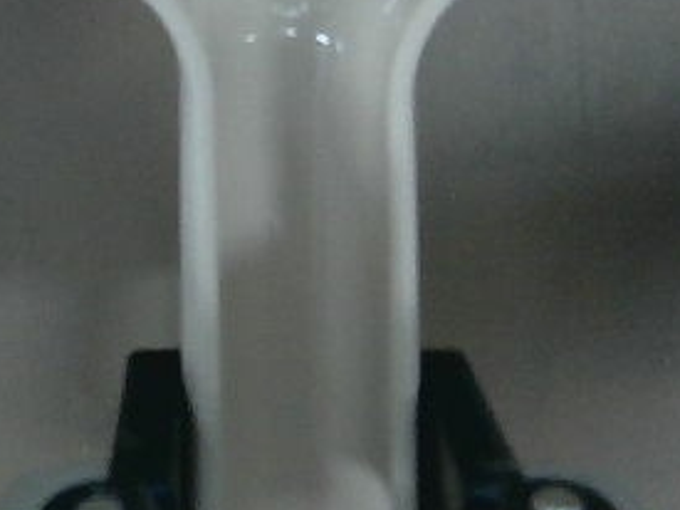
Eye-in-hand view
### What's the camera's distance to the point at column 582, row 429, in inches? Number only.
9.8

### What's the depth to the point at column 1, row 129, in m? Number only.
0.226

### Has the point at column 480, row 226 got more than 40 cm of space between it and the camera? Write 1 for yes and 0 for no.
0

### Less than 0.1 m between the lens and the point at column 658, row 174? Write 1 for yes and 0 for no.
0

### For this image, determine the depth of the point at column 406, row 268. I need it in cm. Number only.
14.7

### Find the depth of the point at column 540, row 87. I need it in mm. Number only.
238

